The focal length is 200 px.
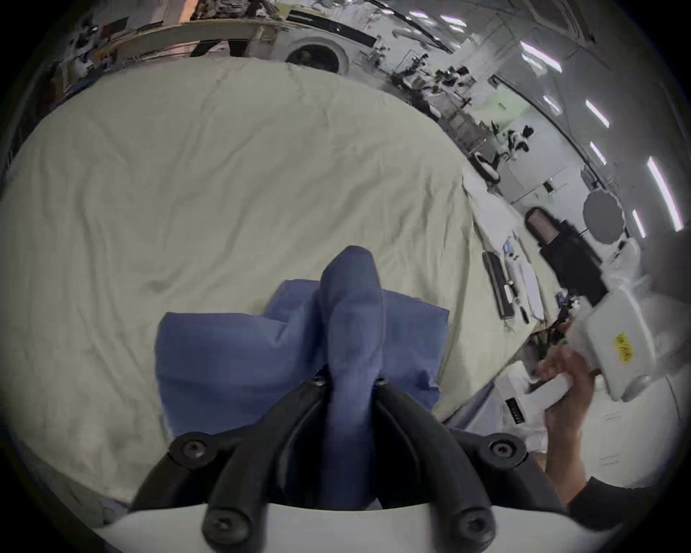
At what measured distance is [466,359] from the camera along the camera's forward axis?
269mm

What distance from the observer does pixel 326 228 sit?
0.788ft

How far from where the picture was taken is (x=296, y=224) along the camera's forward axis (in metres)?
0.224

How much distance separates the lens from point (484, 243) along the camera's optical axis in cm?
42.5

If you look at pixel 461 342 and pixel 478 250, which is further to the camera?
pixel 478 250

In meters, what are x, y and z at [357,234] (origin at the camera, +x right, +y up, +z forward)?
(0.015, 0.054, 0.258)

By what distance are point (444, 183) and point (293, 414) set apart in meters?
0.561

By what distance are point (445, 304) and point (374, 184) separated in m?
0.224

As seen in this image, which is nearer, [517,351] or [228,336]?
[228,336]

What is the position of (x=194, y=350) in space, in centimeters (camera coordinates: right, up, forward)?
(-10.0, -4.9, 10.7)

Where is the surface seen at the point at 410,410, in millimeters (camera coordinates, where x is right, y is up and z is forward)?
(25, -51, 66)

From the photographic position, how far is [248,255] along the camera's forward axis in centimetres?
18.6

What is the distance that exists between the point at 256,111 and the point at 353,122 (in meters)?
0.221

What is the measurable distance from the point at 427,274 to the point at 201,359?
0.292 m

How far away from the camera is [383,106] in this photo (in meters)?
0.550

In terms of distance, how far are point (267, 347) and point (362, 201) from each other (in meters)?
0.238

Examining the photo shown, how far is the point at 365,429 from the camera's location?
0.071 m

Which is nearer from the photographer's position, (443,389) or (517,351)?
(443,389)

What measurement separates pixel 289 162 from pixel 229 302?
0.672 feet

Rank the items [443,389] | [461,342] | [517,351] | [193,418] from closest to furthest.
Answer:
[193,418] → [443,389] → [461,342] → [517,351]

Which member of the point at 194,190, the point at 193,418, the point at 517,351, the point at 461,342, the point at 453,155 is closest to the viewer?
the point at 193,418

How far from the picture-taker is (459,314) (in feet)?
0.973

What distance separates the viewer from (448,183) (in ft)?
1.537
